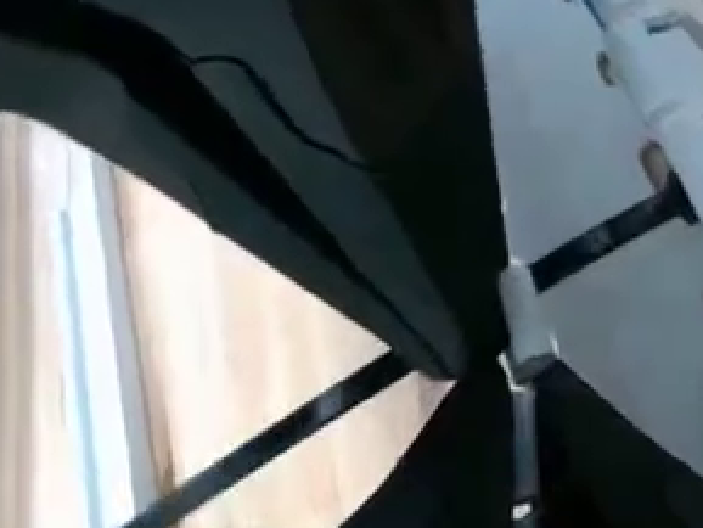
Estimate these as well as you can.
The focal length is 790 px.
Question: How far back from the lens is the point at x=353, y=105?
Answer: The camera is 89 millimetres from the point at x=353, y=105.

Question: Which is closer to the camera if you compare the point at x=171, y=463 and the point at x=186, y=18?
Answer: It looks like the point at x=186, y=18 is nearer.

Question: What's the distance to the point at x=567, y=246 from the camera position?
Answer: I'd estimate 149 millimetres.

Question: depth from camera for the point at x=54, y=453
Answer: It's roughly 355 millimetres from the lens.

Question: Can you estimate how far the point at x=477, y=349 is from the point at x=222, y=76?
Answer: 50 millimetres or so.

